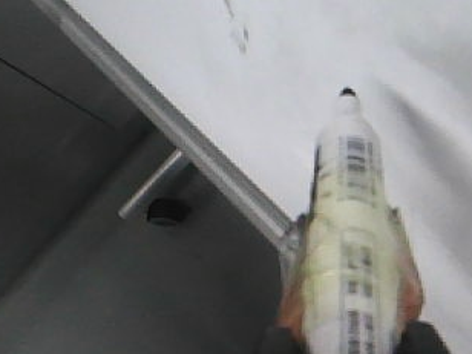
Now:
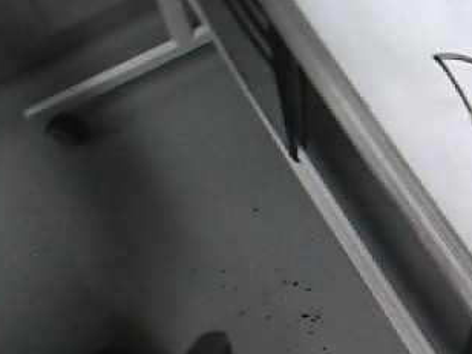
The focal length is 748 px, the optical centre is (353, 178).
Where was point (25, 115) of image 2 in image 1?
[122, 215]
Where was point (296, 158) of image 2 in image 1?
hidden
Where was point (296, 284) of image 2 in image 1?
hidden
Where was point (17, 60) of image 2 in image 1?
[98, 164]
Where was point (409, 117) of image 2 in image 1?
hidden
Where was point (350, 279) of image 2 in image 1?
out of view
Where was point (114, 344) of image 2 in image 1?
out of view
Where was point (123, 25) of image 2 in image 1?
hidden
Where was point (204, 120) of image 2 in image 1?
hidden
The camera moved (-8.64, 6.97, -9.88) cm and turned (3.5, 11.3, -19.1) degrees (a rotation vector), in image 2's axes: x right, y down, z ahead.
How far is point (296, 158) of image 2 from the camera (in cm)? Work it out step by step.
Same point in image 1: hidden, so can't triangulate
Estimated depth ≈ 78.2 cm
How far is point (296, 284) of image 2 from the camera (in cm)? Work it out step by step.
Same point in image 1: hidden, so can't triangulate
Estimated depth ≈ 117.9 cm
